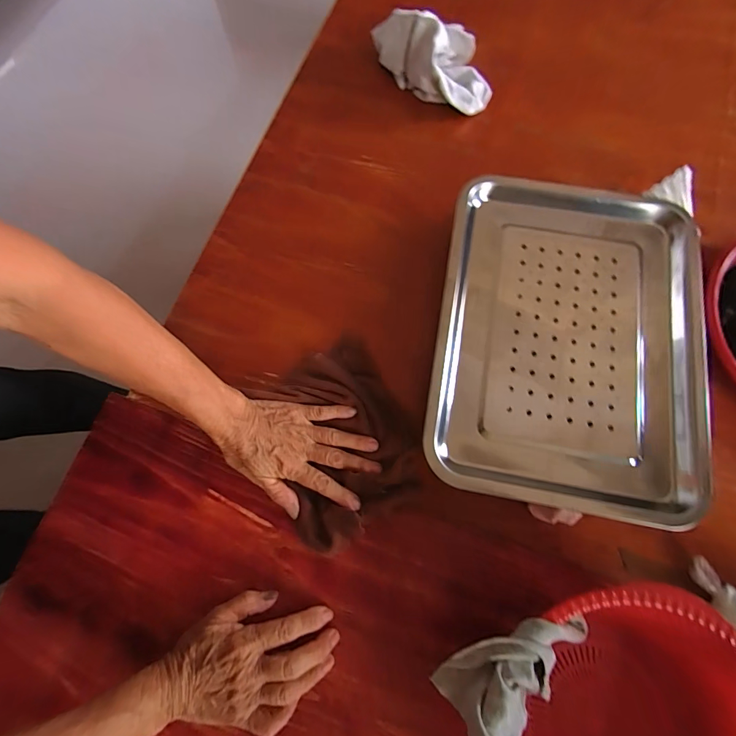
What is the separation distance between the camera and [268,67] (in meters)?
1.569

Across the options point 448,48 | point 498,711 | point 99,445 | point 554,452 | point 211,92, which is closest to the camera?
point 498,711

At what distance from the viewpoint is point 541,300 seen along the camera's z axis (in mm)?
425

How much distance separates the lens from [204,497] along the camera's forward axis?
41.1 centimetres

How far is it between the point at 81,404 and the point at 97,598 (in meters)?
0.293

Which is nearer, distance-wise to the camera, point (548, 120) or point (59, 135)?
point (548, 120)

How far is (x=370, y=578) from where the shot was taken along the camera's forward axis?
38.5cm

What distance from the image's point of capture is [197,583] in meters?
0.386

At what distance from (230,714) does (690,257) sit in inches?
25.08

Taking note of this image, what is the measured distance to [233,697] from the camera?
13.03 inches

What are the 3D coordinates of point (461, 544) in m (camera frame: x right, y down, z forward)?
(0.093, 0.176, 0.390)

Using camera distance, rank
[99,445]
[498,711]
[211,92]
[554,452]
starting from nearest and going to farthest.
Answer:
[498,711]
[554,452]
[99,445]
[211,92]

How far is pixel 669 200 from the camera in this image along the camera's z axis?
1.450ft

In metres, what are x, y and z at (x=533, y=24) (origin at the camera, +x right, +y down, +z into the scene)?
(0.250, -0.518, 0.592)

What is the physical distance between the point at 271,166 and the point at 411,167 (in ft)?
0.610

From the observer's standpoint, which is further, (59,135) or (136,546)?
(59,135)

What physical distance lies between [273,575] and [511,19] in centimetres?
82.0

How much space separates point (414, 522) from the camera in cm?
39.3

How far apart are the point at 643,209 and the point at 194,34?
1.877m

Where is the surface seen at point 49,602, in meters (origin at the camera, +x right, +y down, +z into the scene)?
(-0.315, 0.232, 0.388)

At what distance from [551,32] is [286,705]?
0.896m

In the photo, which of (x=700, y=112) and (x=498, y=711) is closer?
(x=498, y=711)

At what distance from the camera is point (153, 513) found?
0.408 metres
